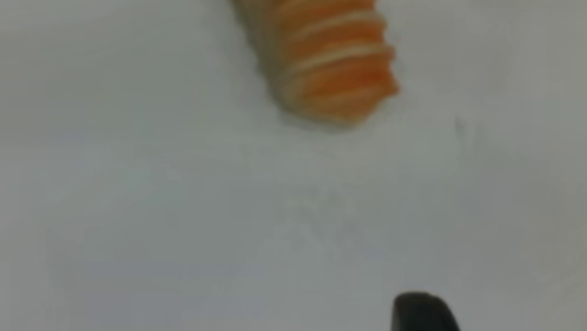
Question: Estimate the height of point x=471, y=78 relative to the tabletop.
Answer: approx. 0 millimeters

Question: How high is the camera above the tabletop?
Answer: approx. 399 millimeters

